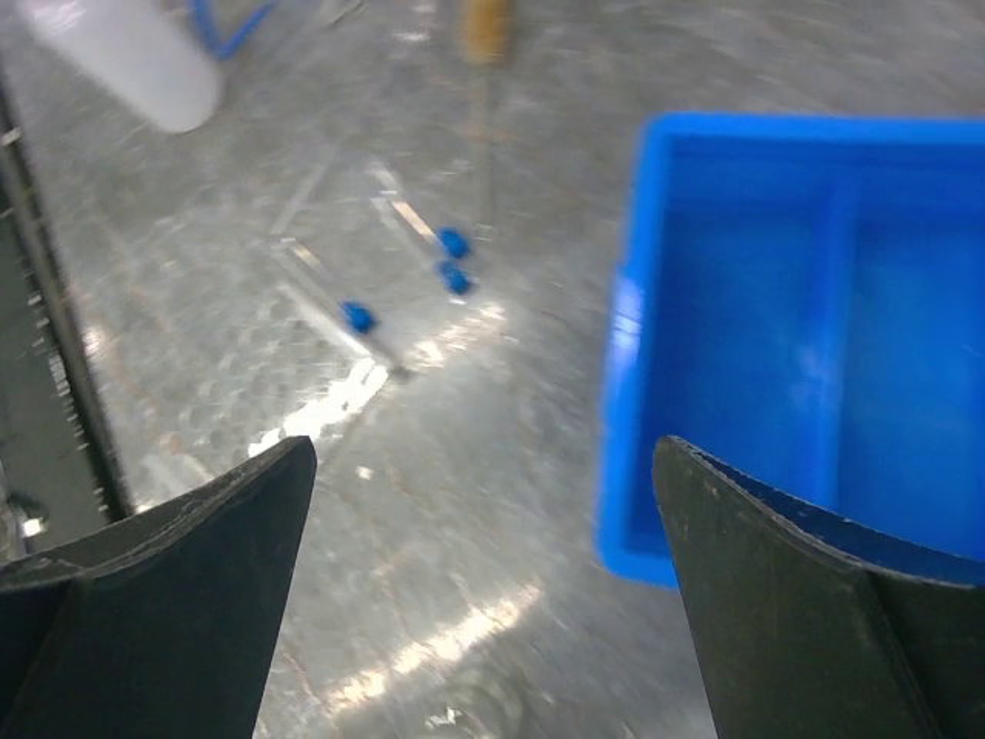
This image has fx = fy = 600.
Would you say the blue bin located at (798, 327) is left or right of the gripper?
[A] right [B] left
A

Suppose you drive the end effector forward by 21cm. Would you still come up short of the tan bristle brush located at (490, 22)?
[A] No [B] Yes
B

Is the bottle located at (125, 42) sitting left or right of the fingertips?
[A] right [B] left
B

